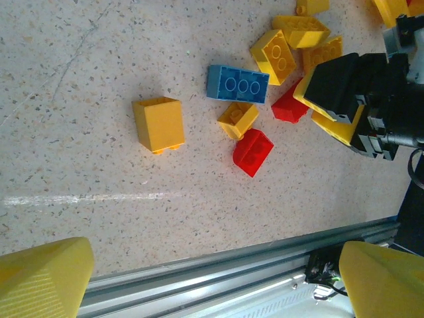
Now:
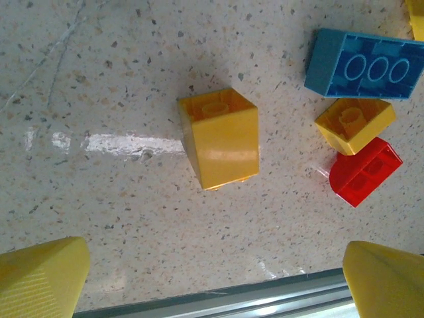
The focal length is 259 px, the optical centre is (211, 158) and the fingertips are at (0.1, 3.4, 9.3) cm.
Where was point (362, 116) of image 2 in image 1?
[241, 112]
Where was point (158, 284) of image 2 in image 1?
[117, 255]
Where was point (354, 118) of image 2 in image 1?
[237, 114]
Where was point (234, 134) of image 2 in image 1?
[168, 115]
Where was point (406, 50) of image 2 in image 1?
[256, 77]
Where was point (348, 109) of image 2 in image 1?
[234, 111]
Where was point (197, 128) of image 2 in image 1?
[147, 110]
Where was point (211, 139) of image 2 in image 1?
[155, 117]
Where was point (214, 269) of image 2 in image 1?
[162, 241]
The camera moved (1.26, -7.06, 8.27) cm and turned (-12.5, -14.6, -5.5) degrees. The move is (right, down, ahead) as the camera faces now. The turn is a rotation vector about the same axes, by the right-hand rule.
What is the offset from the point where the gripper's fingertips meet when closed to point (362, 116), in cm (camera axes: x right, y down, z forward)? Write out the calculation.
In image 1: (241, 112)
Lens distortion: small
With the camera's turn undone = (241, 112) rotated by (12.5, 14.6, 5.5) degrees = (324, 52)
Disparity in y = 52 - 116 = -64 px
Pixels from centre = 52 - 158 = -106 px
Depth = (focal length * move down - pixels from centre * move ahead) / disparity = (259 * (-7.06) - (-106) * 8.27) / (-64) = (-1828.54 - (-876.62)) / (-64) = -951.92 / (-64) = 14.9 cm
Right of the camera = (x - centre x) * depth / focal length = (362 - 211) * 14.9 / 259 = 8.7 cm
Down from the camera = (y - centre y) * depth / focal length = (116 - 158) * 14.9 / 259 = -2.4 cm
Offset = (right, down, depth) - fingertips = (8.7, -2.4, 14.9) - (0.1, 3.4, 9.3) = (8.6, -5.8, 5.6) cm
Would the fingertips close on that exact spot? no
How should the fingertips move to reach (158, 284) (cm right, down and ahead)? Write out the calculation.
In image 1: (117, 255)
Lens distortion: small
With the camera's turn undone = (117, 255) rotated by (12.5, 14.6, 5.5) degrees = (184, 185)
Disparity in y = 185 - 284 = -99 px
Pixels from centre = 185 - 158 = 27 px
Depth = (focal length * move down - pixels from centre * move ahead) / disparity = (259 * (-7.06) - 27 * 8.27) / (-99) = (-1828.54 - 223.29) / (-99) = -2051.83 / (-99) = 20.7 cm
Right of the camera ~ -4.4 cm
Down from the camera ~ 10.2 cm
Offset = (right, down, depth) - fingertips = (-4.4, 10.2, 20.7) - (0.1, 3.4, 9.3) = (-4.5, 6.8, 11.4) cm
Would the fingertips close on that exact spot? no
